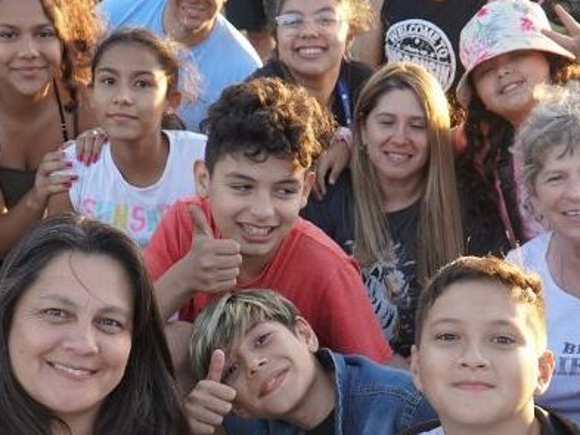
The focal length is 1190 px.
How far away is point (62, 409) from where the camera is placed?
2401 mm

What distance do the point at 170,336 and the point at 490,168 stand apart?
143 cm

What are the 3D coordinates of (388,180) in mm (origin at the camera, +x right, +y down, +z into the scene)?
(343, -127, 4135)

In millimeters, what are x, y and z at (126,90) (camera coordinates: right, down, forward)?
(-565, -436, 4144)

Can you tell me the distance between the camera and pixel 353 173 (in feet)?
13.7

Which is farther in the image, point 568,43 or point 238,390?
point 568,43

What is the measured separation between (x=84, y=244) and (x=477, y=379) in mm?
860

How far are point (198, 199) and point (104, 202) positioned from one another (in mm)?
527

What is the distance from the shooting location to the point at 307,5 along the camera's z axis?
4.71 m

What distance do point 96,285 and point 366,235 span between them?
174cm

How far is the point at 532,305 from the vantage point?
239 centimetres

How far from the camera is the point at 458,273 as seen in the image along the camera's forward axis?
2.42 metres

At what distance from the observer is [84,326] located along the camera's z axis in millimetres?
2424

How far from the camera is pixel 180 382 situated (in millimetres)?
3197

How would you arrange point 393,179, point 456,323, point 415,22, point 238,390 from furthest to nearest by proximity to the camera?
point 415,22 > point 393,179 > point 238,390 > point 456,323

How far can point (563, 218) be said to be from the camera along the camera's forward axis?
324cm

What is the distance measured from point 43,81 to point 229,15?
2808 millimetres

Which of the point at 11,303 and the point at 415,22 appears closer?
the point at 11,303

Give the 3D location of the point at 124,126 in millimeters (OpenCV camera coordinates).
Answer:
(-573, -316, 4157)

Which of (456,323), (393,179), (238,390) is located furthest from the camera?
(393,179)

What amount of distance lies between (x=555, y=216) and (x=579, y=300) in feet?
0.80

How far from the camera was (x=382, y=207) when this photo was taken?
4.13m
